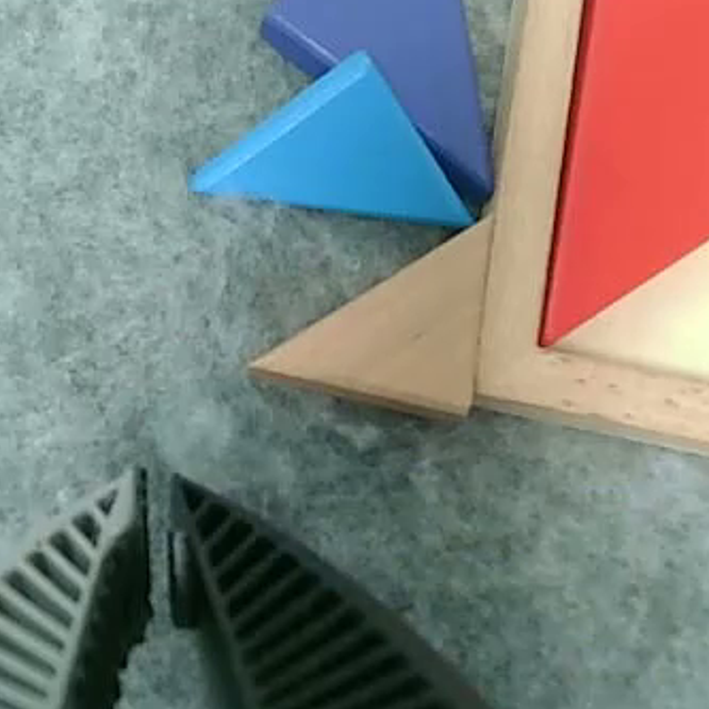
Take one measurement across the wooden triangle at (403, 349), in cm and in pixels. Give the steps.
True size ≈ 2.3 cm
Edges: (368, 292), (445, 417)
Size in the image = √((445 − 368)² + (417 − 292)²) = 147 px
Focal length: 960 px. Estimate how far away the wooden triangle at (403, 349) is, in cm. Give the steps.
Depth = focal length × true size / size in the image = 960 × 2.3 / 147 = 15.0 cm
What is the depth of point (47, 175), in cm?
15.4
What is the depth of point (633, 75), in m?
0.16
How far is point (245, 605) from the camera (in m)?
0.11
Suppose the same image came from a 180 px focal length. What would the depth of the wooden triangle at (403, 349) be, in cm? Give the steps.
Depth = focal length × true size / size in the image = 180 × 2.3 / 147 = 2.8 cm
